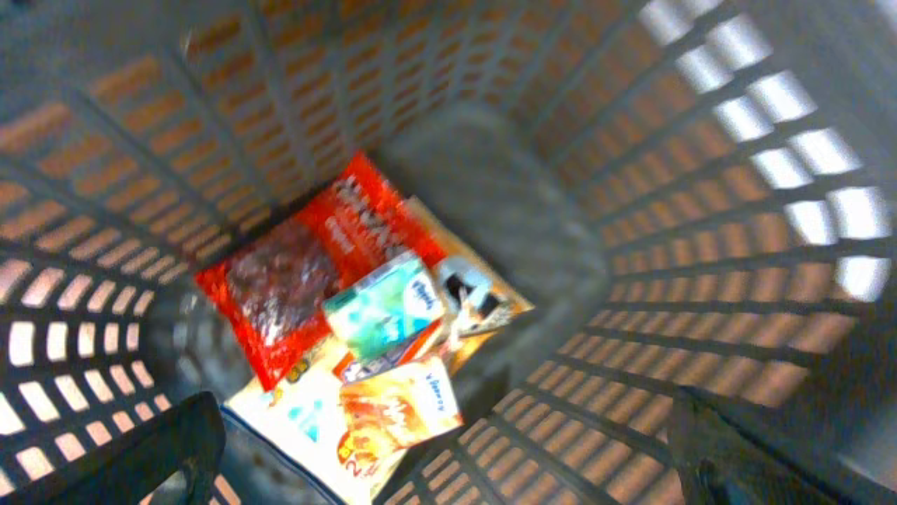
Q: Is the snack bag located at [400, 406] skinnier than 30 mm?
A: No
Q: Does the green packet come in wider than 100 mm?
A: No
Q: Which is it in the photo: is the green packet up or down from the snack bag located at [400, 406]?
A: up
